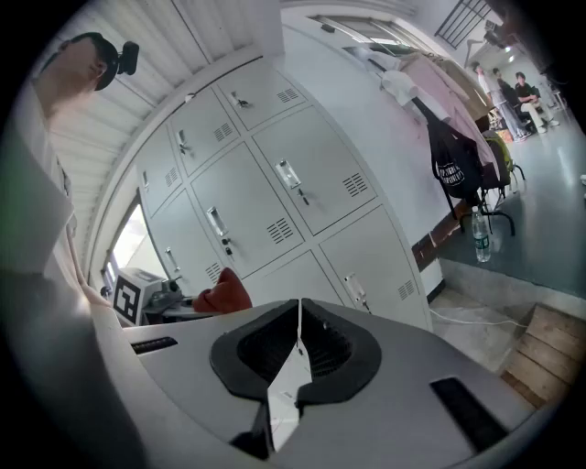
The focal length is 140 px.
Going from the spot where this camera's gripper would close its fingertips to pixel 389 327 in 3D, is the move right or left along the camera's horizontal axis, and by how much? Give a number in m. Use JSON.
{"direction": "right", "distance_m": 0.061}

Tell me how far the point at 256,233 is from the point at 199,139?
0.469 m

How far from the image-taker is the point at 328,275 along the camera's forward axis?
0.429 m

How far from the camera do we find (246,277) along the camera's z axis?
446mm

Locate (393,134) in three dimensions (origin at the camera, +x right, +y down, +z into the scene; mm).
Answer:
(729, -745, 777)

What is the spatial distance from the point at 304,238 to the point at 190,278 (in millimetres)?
474

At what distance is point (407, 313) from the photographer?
41.7cm

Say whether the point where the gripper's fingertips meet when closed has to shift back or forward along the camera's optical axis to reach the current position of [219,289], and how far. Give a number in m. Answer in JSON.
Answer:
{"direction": "forward", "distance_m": 0.043}

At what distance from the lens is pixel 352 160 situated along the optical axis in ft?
1.337

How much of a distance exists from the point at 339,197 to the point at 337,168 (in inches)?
3.85

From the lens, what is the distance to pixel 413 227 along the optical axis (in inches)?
31.68

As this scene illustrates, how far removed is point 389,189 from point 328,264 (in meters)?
0.759

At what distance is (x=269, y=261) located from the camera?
17.24 inches

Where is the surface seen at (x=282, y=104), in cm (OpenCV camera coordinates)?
(-5.2, -48.8, 41.2)

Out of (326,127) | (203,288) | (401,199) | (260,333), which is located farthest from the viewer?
(401,199)

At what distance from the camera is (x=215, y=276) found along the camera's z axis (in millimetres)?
450

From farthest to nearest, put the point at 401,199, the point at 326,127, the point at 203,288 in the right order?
the point at 401,199
the point at 203,288
the point at 326,127

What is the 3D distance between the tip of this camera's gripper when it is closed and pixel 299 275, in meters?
0.338

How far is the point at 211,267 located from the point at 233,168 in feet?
1.197

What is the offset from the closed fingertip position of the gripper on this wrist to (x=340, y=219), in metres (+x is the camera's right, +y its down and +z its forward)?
(0.145, -0.097, 0.315)

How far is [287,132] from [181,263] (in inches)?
25.26

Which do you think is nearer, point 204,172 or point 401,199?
point 204,172

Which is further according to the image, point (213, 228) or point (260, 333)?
point (213, 228)

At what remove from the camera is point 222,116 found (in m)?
0.425

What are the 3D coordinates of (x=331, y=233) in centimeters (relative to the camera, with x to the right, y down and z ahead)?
(11.2, -0.1, 42.3)

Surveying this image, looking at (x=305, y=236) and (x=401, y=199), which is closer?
(x=305, y=236)

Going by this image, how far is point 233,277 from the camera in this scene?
0.174 metres
